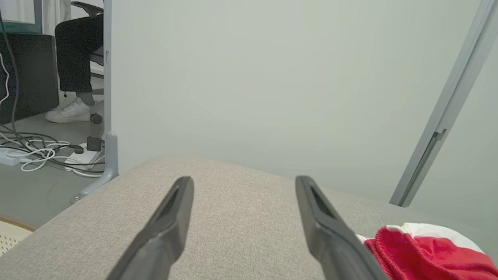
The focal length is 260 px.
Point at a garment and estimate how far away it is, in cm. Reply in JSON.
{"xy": [79, 33], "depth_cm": 143.9}
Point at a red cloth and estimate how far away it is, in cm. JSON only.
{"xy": [446, 276], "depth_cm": 22.1}
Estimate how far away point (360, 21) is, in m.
0.617
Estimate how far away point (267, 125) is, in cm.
74.5
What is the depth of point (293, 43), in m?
0.654
